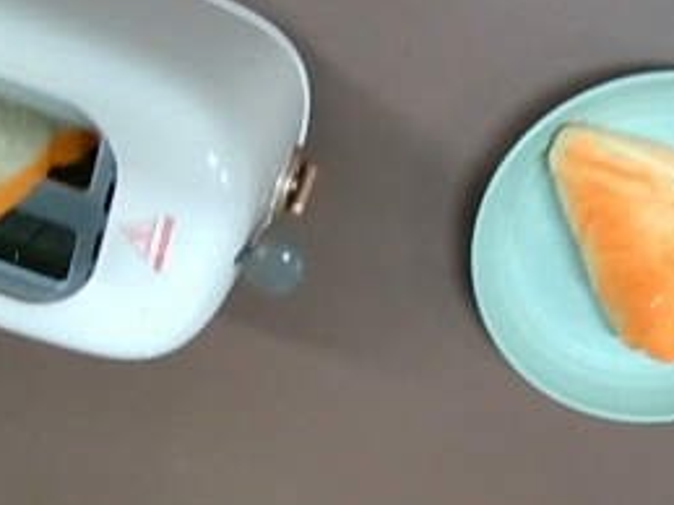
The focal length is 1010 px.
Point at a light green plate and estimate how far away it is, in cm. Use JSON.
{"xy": [542, 318], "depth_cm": 57.8}
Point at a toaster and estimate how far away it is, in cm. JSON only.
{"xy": [115, 261], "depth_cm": 40.1}
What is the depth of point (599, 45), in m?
0.520
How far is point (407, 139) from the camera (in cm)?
54.7
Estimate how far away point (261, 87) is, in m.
0.440
